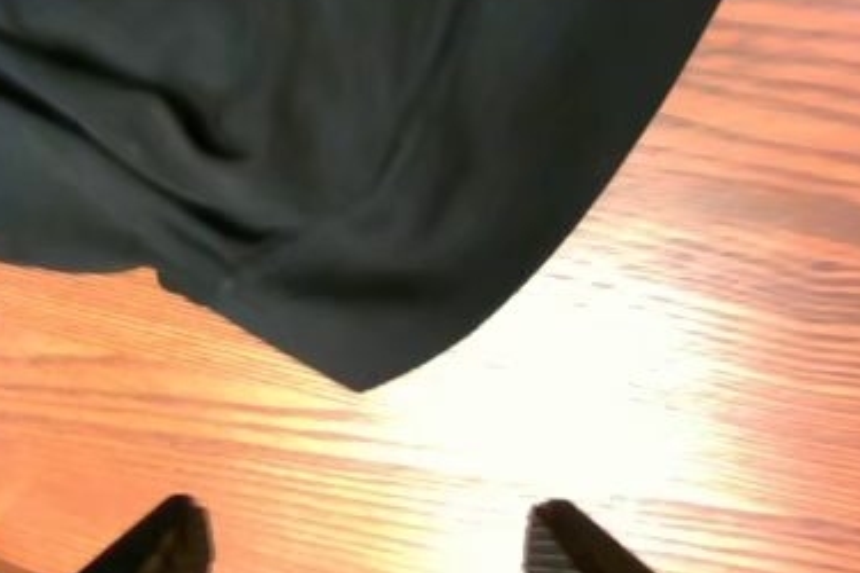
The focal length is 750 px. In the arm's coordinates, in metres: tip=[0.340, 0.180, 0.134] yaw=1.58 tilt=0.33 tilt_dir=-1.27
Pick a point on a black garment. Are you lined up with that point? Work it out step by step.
Black garment: pixel (283, 76)
Going straight down, the gripper lands at: (523, 157)
Offset right in the image ≈ -0.072 m
Offset up in the image ≈ 0.017 m
Image right, in the arm's axes = (cos(yaw), sin(yaw)) = (cos(1.58), sin(1.58)) = (-0.009, 1.000)
Image up, in the arm's axes = (-sin(yaw), cos(yaw)) = (-1.000, -0.009)
Move = offset right * image right + offset up * image up = -0.072 * (-0.009, 1.000) + 0.017 * (-1.000, -0.009) = (-0.016, -0.072) m
New position = tip + move = (0.340, 0.180) + (-0.016, -0.072) = (0.324, 0.108) m
Length of the move = sqrt((-0.016)^2 + (-0.072)^2) = 0.074 m
Lined up (within 0.02 m)? 0.074 >= 0.02, so no
